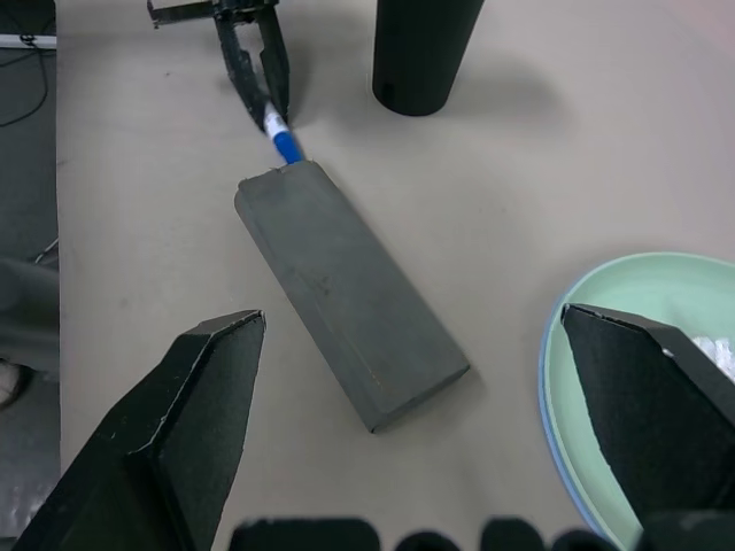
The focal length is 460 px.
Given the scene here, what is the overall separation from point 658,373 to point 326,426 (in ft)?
0.571

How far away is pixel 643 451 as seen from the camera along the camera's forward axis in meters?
0.075

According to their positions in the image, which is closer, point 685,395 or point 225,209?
point 685,395

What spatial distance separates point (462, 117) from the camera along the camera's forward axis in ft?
1.124

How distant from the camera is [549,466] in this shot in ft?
0.717

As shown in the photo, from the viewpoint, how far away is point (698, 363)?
0.069 metres

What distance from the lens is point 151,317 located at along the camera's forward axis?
9.57 inches

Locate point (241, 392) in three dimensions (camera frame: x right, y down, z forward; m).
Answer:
(-0.024, 0.023, 0.090)

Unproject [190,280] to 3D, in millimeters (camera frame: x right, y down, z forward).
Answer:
(-98, 4, 257)

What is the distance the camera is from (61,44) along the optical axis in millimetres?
343

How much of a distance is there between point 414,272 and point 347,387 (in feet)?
0.284

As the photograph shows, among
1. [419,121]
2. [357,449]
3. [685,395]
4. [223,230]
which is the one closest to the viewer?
[685,395]

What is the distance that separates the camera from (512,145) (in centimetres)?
33.6

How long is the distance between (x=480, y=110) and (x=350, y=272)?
0.642 feet

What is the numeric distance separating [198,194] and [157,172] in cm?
3.3

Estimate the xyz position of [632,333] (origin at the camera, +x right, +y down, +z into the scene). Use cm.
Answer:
(4.8, 1.0, 7.9)

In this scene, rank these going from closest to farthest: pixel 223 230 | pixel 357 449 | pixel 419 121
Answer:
pixel 357 449
pixel 223 230
pixel 419 121

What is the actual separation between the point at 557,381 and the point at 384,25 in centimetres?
23.9

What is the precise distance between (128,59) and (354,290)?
0.272m

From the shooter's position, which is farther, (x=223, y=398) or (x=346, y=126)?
(x=346, y=126)

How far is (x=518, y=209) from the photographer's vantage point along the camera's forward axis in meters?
0.305

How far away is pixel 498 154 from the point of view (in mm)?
330

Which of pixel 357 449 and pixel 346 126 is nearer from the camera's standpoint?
pixel 357 449
